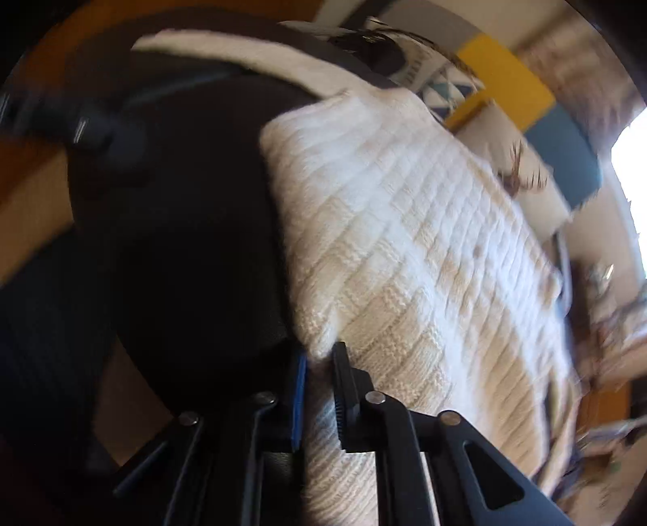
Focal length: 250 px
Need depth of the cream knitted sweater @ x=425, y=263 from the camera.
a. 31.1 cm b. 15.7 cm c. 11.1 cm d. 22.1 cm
b.
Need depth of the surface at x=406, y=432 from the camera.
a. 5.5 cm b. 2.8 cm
a.
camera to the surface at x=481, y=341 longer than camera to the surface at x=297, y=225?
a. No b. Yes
b.
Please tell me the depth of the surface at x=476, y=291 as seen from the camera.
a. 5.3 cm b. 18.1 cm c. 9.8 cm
b.
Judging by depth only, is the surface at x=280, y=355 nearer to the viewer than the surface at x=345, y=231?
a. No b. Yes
b.
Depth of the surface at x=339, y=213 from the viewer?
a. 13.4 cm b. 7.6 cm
a.
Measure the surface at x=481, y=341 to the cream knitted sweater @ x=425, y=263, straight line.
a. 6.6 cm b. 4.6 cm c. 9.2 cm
c.
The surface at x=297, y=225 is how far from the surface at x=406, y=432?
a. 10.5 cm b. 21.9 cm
a.
